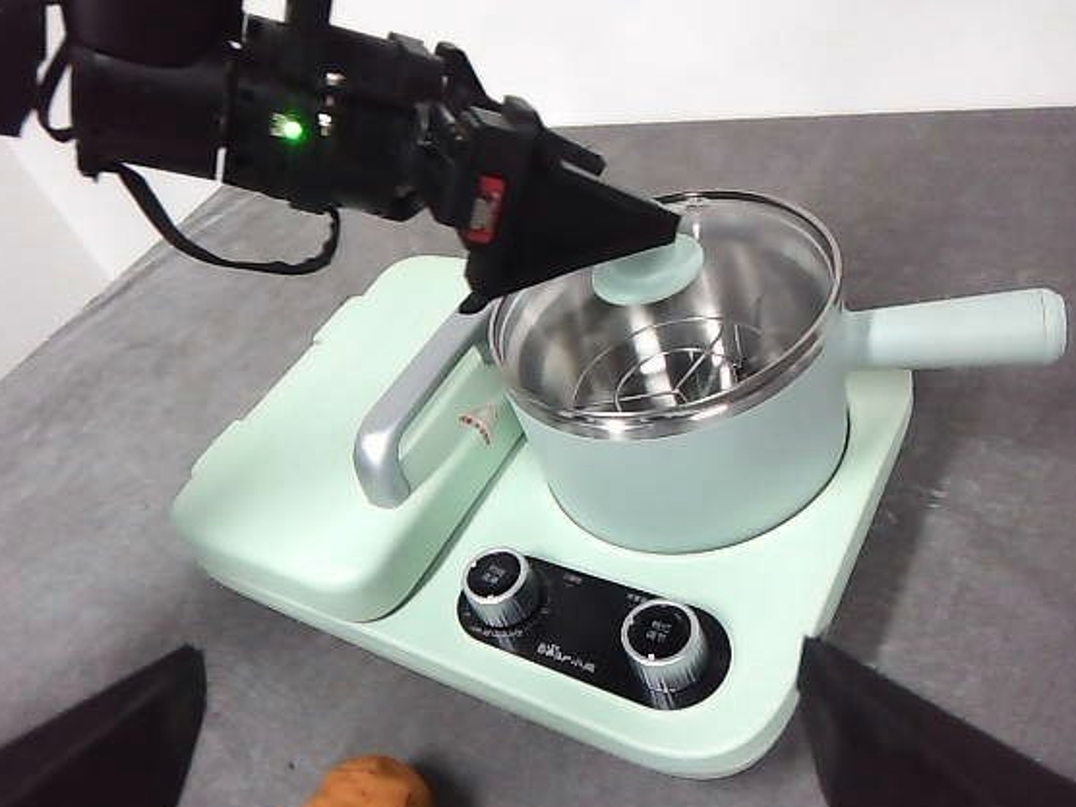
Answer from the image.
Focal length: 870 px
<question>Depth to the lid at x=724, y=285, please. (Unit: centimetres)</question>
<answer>39.2 centimetres.</answer>
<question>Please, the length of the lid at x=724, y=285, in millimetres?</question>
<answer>153 millimetres.</answer>
